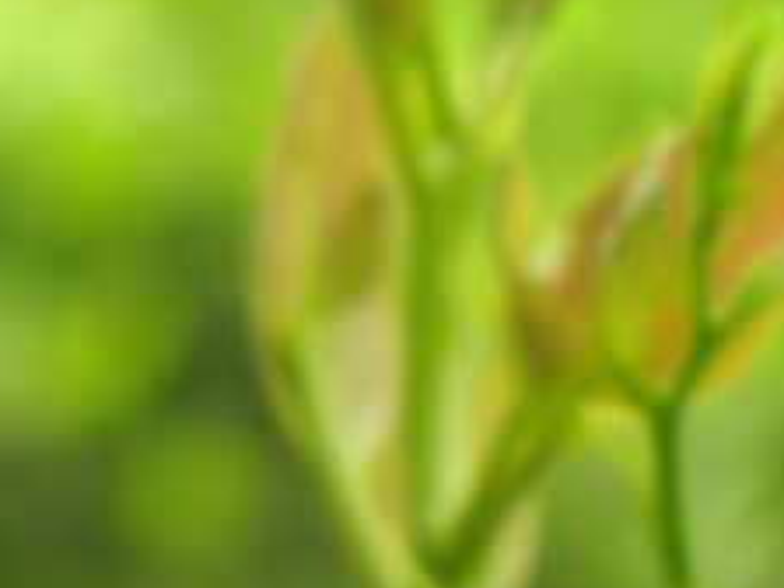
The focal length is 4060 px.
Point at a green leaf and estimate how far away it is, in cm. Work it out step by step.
Location: (320, 208)
Edge pixels: (288, 418), (341, 22)
Span in pixels = √((341 - 288)² + (418 - 22)²) = 400 px
Real span ≈ 2.7 cm
Distance from the camera = focal length · real span / span in pixels = 4060 · 2.7 / 400 = 27.4 cm
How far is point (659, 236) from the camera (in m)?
0.247
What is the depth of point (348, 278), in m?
0.274
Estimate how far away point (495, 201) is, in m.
0.271
